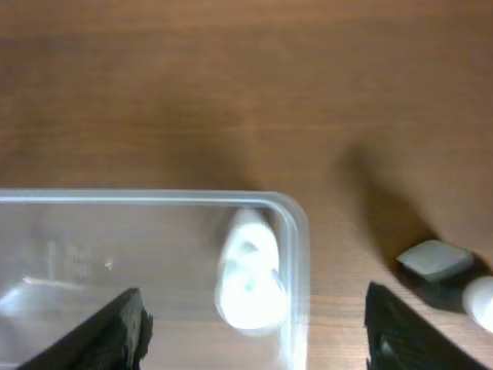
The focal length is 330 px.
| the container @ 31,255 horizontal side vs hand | Left |
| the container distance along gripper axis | 17.9 centimetres |
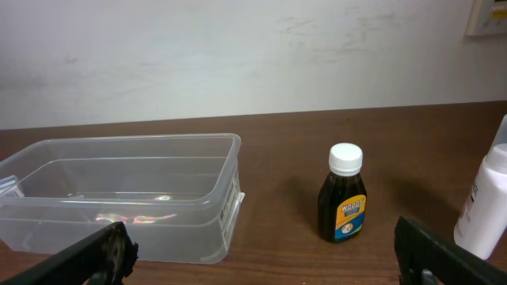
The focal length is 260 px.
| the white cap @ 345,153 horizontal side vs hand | Right |
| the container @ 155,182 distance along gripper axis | 25.6 centimetres |
